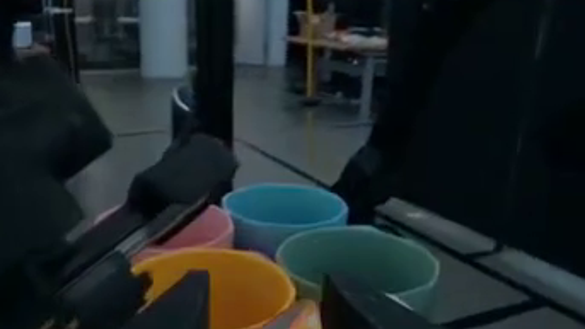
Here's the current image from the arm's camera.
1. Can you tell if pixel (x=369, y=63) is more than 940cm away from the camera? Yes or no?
no
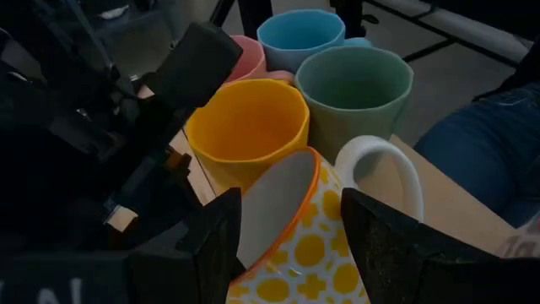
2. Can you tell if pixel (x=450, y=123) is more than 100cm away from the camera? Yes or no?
no
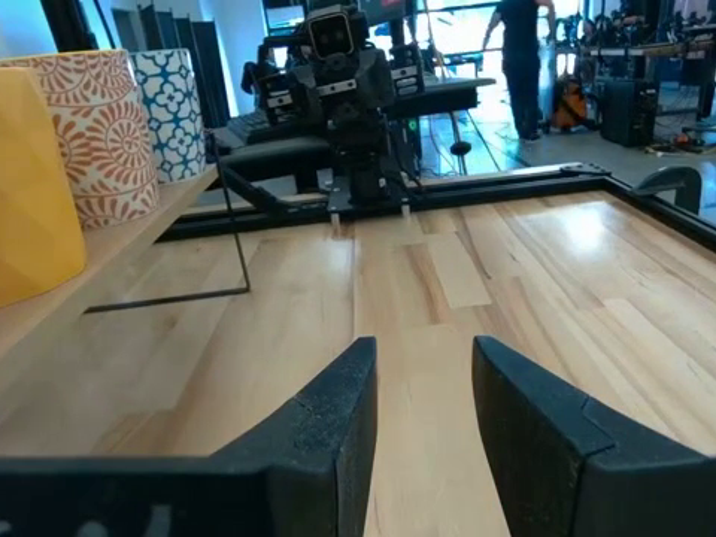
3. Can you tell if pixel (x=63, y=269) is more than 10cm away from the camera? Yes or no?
yes
